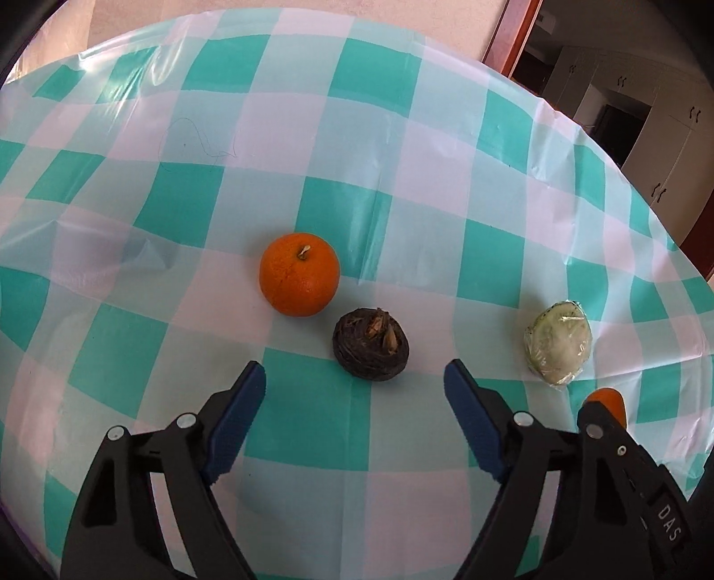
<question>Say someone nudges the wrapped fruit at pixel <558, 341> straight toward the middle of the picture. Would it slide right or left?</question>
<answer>left</answer>
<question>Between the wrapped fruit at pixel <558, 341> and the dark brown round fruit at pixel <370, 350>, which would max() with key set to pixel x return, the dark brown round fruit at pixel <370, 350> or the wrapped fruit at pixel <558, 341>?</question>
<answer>the wrapped fruit</answer>
